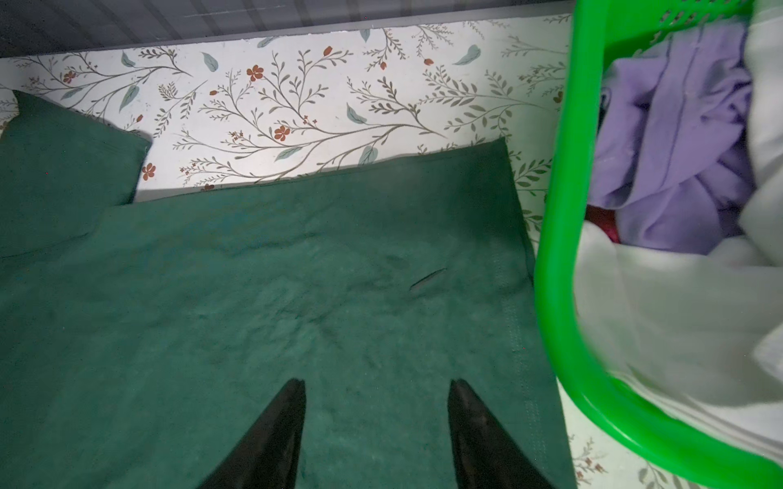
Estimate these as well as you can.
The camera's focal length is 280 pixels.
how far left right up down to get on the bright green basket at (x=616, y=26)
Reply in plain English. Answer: About 16.1 centimetres to the right and 12.3 centimetres up.
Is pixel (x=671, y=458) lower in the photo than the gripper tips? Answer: Yes.
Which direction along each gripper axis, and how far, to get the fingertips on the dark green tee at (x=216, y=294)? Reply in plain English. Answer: Using the gripper's own axes, the move from the fingertips to the dark green tee at (x=216, y=294) is 14.2 centimetres to the left, 6.5 centimetres down and 13.9 centimetres forward.
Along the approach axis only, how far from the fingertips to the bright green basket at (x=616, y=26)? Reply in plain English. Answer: 15.9 centimetres along the approach axis.
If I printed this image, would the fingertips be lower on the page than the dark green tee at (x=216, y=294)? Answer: Yes.
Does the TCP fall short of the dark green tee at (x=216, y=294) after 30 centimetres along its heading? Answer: No
